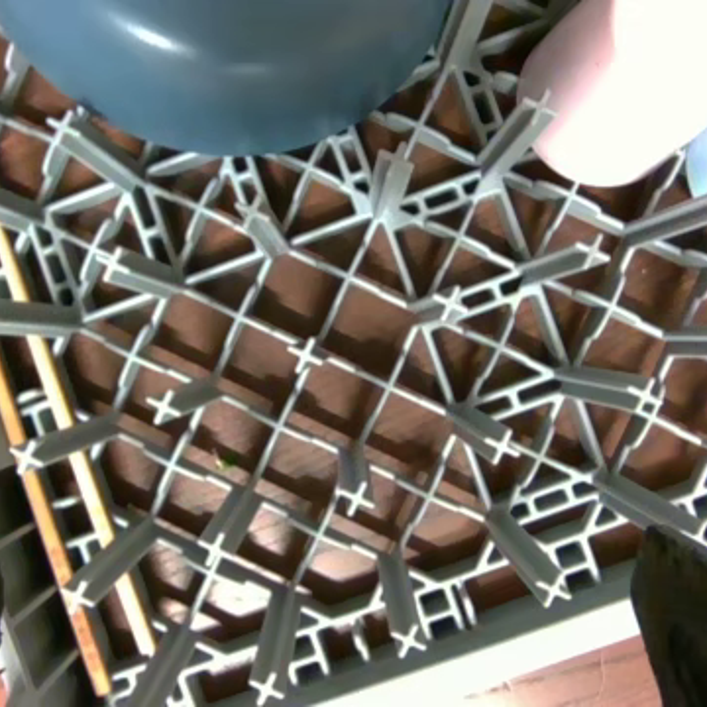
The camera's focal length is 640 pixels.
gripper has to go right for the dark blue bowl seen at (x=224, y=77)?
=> no
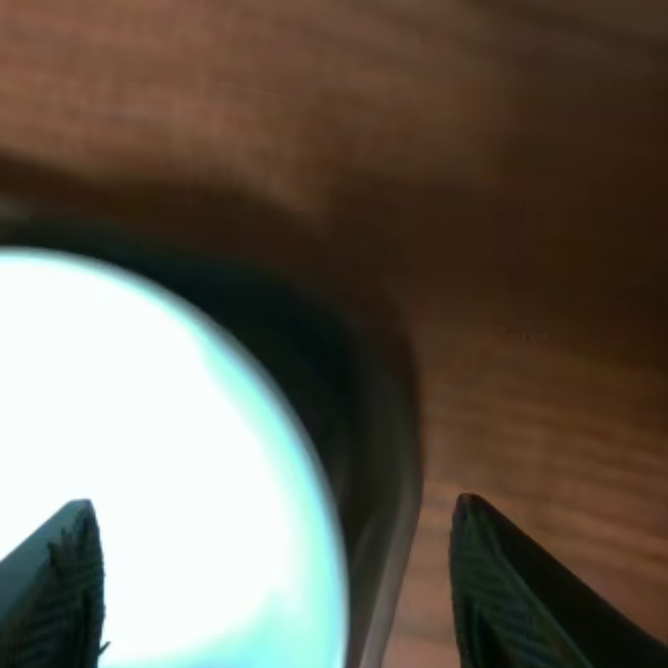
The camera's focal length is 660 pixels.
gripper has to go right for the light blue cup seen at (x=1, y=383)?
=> no
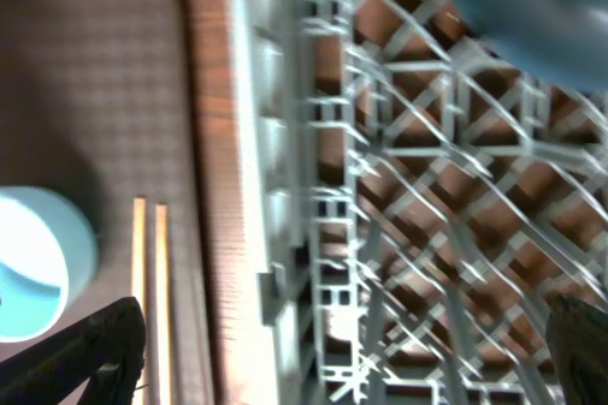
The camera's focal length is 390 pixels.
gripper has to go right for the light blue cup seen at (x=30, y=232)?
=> no
